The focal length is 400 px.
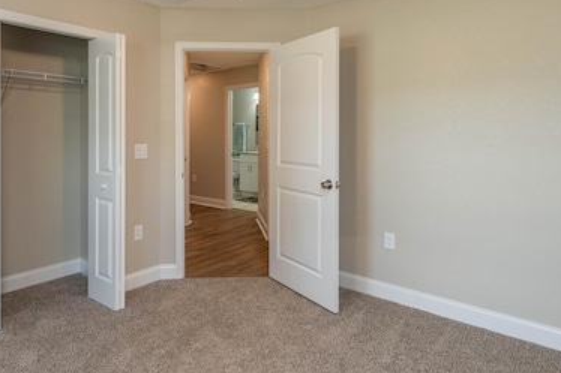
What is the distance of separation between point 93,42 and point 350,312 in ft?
9.19

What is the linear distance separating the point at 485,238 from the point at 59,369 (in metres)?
2.75

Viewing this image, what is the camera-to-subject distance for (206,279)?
3600 mm

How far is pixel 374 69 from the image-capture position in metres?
3.24

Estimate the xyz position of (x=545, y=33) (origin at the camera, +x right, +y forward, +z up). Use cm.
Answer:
(160, 257, 95)

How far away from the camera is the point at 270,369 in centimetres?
232

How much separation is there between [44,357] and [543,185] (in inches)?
124

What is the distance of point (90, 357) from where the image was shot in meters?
2.30

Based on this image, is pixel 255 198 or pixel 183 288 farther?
pixel 255 198

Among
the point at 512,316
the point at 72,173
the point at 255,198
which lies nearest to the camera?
the point at 512,316

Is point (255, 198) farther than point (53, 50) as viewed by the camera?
Yes

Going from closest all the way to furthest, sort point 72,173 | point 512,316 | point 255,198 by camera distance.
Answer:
point 512,316, point 72,173, point 255,198

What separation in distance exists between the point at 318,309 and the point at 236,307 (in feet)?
1.98

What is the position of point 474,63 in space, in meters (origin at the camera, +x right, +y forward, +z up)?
(1.30, 2.83, 0.85)

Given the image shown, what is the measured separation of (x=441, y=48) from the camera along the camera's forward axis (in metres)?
2.94

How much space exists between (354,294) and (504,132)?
165 centimetres

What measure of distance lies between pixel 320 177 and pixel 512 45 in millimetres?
1507

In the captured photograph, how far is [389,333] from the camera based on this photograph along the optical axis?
2.83 meters

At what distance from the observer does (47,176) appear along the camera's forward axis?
3274 mm

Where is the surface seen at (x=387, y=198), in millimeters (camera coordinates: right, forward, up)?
(820, 3304, -74)

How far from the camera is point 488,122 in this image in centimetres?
283

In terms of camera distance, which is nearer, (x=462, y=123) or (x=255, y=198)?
(x=462, y=123)

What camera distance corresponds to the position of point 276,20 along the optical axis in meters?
3.46
